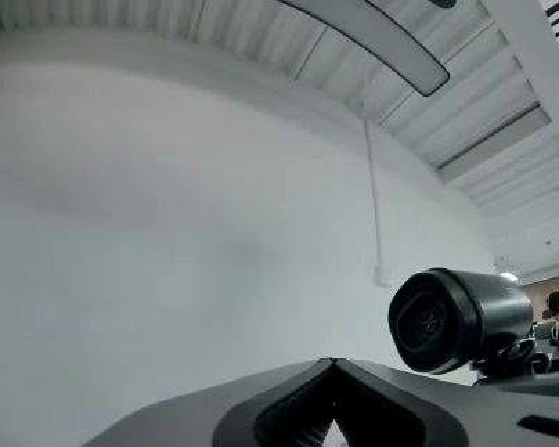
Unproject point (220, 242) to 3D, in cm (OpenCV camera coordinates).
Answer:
(-18.8, 5.9, 67.6)

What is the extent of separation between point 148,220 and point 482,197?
2.86m

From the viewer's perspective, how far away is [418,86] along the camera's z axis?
837 mm

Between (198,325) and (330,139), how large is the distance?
1.07 metres

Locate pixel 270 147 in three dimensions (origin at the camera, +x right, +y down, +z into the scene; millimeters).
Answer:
(-46, -334, 926)

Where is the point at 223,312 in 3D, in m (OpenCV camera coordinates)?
(-0.172, 0.253, 0.586)

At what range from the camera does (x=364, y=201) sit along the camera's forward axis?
3.322ft

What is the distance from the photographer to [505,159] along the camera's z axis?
1.12 meters

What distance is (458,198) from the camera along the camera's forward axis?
1626 mm

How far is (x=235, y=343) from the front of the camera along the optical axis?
555mm

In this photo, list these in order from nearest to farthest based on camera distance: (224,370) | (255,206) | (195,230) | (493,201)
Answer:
(224,370) < (195,230) < (255,206) < (493,201)

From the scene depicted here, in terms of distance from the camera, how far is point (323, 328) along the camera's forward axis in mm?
657

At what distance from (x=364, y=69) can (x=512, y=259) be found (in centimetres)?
489.4

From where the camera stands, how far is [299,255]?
2.471 feet

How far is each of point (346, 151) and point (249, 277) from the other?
0.89 m

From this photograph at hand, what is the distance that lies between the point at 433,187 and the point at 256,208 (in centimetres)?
152.2

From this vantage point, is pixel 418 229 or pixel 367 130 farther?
pixel 367 130

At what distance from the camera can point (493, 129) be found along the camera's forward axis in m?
1.08

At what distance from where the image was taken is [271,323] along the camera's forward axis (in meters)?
0.61

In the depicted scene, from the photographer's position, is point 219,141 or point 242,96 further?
point 242,96

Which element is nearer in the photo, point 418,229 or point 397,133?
point 418,229

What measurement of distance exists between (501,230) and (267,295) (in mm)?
3583

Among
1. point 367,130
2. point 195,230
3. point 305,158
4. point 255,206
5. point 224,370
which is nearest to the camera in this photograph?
point 224,370
